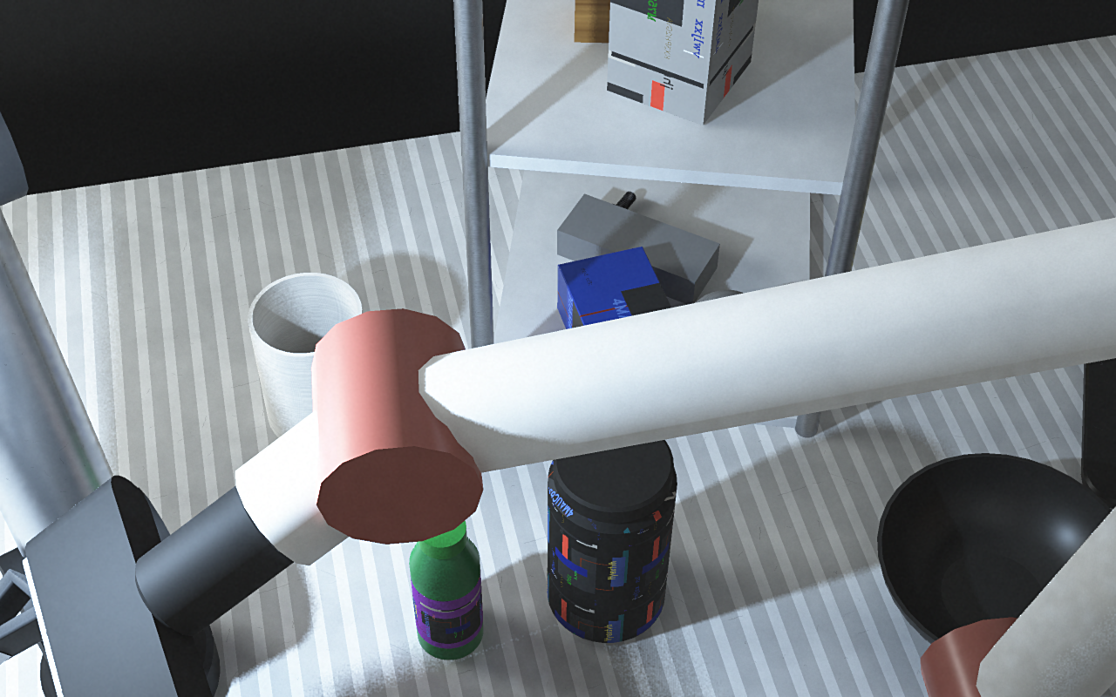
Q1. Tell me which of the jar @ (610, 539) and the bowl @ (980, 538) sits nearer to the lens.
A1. The jar

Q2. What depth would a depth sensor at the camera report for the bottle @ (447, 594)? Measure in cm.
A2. 99.2 centimetres

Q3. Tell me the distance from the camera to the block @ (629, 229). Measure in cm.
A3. 126.1 centimetres

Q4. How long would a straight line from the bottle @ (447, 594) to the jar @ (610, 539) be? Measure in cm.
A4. 11.1 centimetres

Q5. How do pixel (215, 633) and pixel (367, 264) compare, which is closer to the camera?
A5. Pixel (215, 633)

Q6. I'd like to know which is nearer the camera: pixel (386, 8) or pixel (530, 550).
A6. Pixel (530, 550)

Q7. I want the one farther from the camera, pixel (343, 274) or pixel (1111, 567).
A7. Pixel (343, 274)

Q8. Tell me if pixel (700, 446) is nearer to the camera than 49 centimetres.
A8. No

